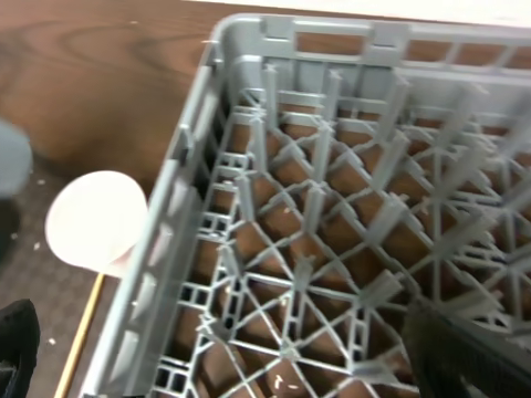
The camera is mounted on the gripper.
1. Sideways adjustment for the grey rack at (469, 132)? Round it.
right: 24 cm
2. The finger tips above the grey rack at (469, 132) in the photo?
no
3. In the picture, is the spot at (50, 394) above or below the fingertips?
below
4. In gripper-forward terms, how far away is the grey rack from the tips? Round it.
about 27 cm
